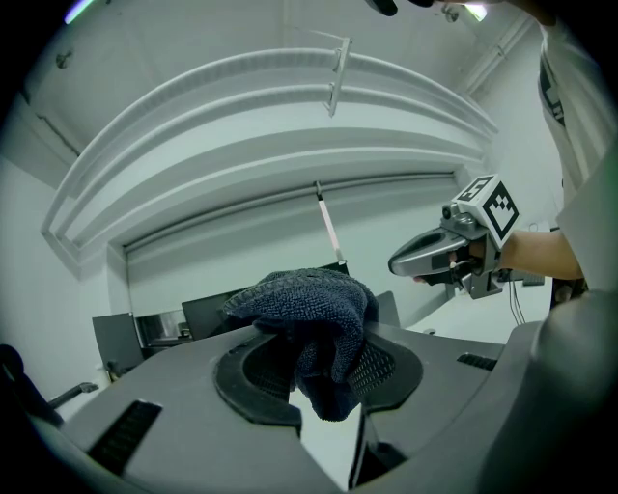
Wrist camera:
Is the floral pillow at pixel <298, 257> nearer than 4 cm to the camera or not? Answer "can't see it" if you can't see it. can't see it
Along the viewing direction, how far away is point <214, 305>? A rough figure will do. 43 cm
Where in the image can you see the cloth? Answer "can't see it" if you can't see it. <314, 310>
